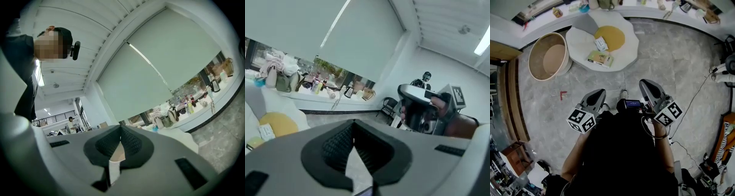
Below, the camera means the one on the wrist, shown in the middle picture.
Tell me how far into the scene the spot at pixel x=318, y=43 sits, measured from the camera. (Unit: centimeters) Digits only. 93.8
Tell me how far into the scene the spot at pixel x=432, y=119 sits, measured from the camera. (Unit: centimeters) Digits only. 21.7
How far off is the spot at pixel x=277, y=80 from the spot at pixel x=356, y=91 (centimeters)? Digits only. 164.3
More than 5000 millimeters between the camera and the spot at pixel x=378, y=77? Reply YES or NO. NO
